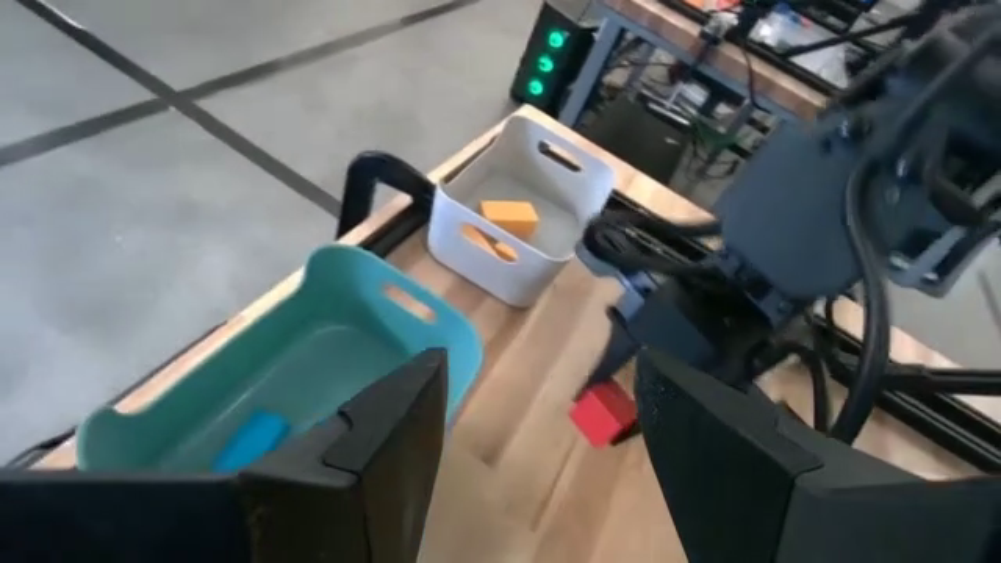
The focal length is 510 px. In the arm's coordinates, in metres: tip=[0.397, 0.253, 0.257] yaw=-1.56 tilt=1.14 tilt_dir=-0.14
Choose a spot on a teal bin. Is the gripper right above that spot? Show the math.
Teal bin: at (297, 376)
Spot straight below the gripper: below the picture
Error right in the picture ≈ -0.086 m
Error up in the picture ≈ 0.144 m
Picture right, in the arm's axes = (cos(yaw), sin(yaw)) = (cos(-1.56), sin(-1.56)) = (0.011, -1.000)
Picture up, in the arm's axes = (-sin(yaw), cos(yaw)) = (1.000, 0.011)
Move = error right × picture right + error up × picture up = -0.086 × (0.011, -1.000) + 0.144 × (1.000, 0.011) = (0.143, 0.088) m
Target = tip + move = (0.397, 0.253) + (0.143, 0.088) = (0.540, 0.341) m
Distance to move = √(0.143² + 0.088²) = 0.168 m
Lined up (within 0.02 m)? 0.168 ≥ 0.02, so no
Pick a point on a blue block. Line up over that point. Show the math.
Blue block: at (251, 441)
Spot straight below the gripper: below the picture
Error right in the picture ≈ -0.099 m
Error up in the picture ≈ 0.085 m
Picture right, in the arm's axes = (cos(yaw), sin(yaw)) = (cos(-1.56), sin(-1.56)) = (0.011, -1.000)
Picture up, in the arm's axes = (-sin(yaw), cos(yaw)) = (1.000, 0.011)
Move = error right × picture right + error up × picture up = -0.099 × (0.011, -1.000) + 0.085 × (1.000, 0.011) = (0.084, 0.100) m
Target = tip + move = (0.397, 0.253) + (0.084, 0.100) = (0.481, 0.353) m
Distance to move = √(0.084² + 0.100²) = 0.131 m
Already lined up (within 0.02 m)? 0.131 ≥ 0.02, so no
